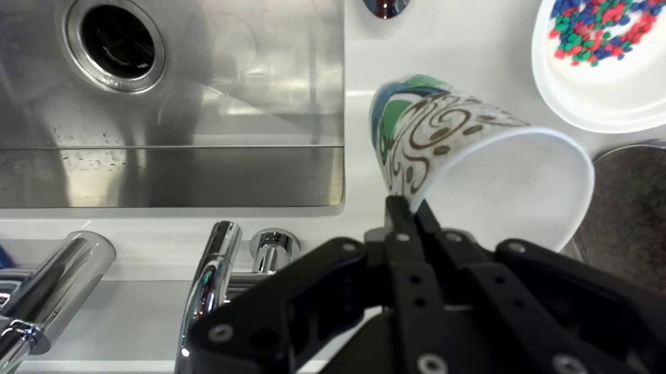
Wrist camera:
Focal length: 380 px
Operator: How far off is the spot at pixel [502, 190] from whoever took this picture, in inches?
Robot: 7.8 inches.
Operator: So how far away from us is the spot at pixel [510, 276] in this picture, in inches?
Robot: 3.9 inches.
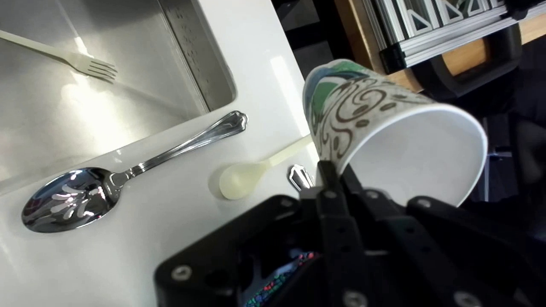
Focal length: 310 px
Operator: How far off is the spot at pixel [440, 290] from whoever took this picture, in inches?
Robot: 2.8 inches.
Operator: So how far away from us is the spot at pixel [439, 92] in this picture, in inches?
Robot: 19.8 inches.
